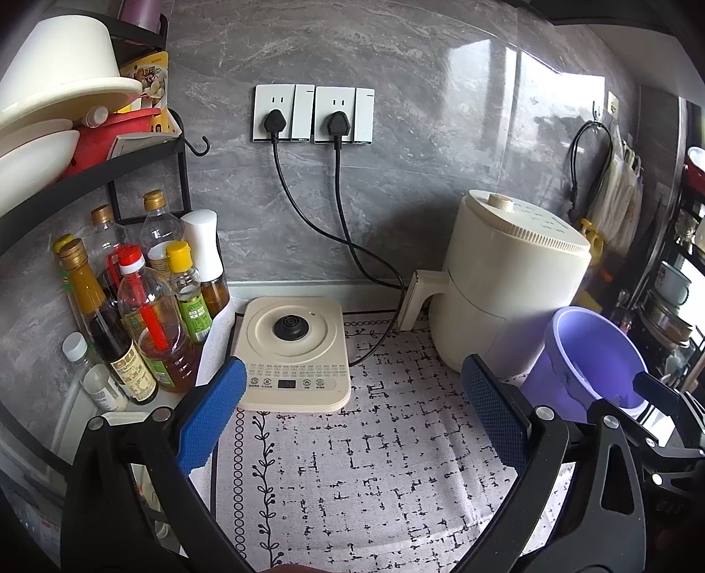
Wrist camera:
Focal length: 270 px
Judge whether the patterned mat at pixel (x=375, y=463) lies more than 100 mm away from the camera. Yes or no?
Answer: Yes.
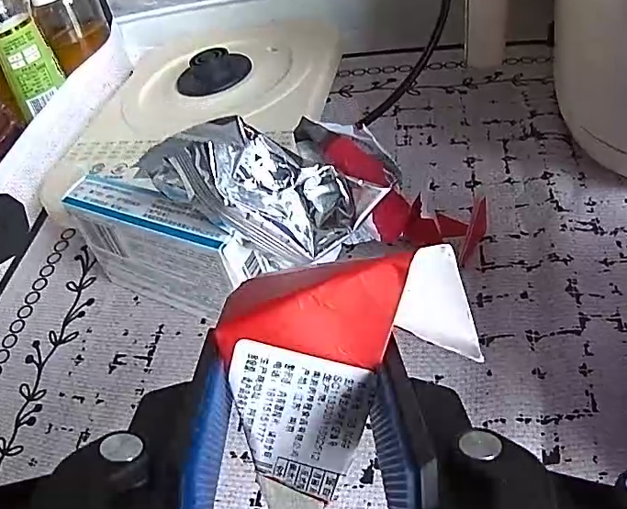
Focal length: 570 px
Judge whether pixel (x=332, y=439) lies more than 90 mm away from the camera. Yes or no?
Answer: Yes.
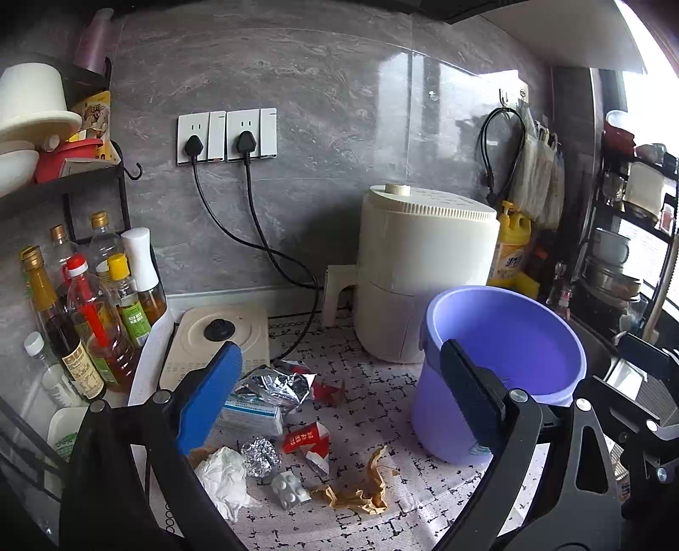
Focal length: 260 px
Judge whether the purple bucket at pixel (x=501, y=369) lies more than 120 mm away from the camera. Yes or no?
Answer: Yes.
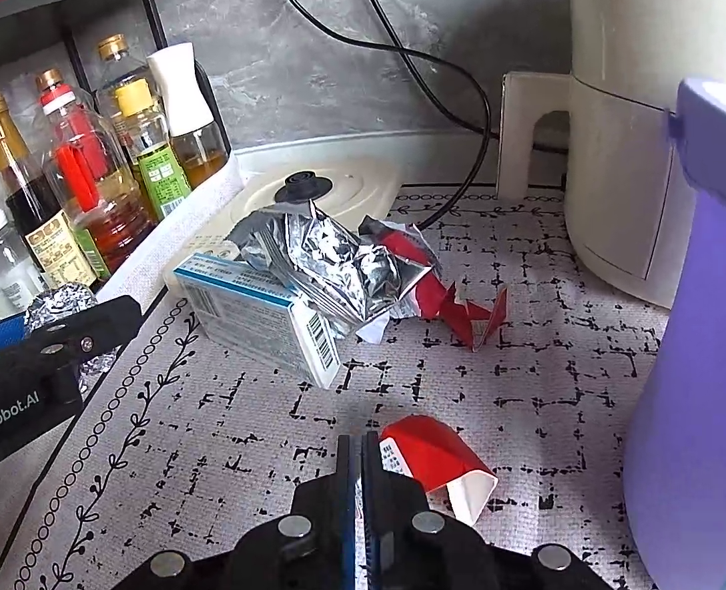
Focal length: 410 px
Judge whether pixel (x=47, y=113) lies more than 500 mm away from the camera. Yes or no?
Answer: No.
